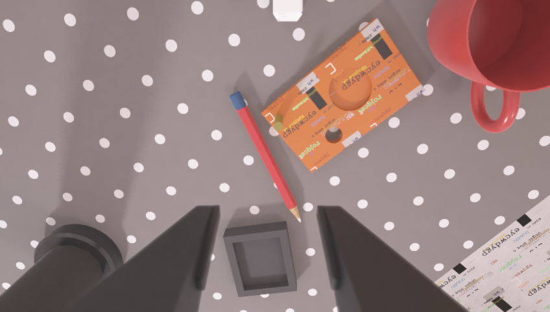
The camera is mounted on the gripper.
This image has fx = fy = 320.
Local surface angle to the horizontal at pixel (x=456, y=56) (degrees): 89
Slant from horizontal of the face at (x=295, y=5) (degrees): 0
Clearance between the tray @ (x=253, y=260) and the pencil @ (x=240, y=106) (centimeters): 1.3
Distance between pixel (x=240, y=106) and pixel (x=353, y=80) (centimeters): 10.3
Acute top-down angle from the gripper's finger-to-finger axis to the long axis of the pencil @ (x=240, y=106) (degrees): 64
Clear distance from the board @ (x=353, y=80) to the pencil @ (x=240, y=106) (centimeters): 0.9
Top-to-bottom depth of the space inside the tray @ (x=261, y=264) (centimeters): 0.8
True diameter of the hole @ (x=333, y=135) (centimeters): 1.6
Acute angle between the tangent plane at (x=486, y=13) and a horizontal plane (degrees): 0
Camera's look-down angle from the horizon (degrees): 69
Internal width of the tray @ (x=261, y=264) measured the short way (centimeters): 5.0
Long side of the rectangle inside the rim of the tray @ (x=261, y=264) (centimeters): 6.3
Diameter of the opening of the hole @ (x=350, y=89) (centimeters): 3.8
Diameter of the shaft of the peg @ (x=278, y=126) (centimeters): 0.8
